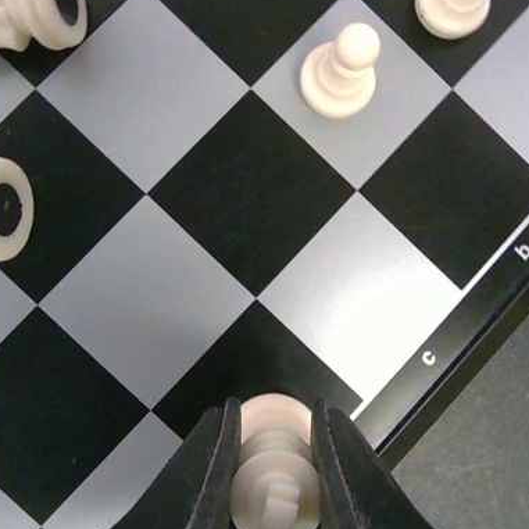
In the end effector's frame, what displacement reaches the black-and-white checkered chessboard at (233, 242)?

The black-and-white checkered chessboard is 0.4 inches left, 0.9 inches up and 1.2 inches forward.

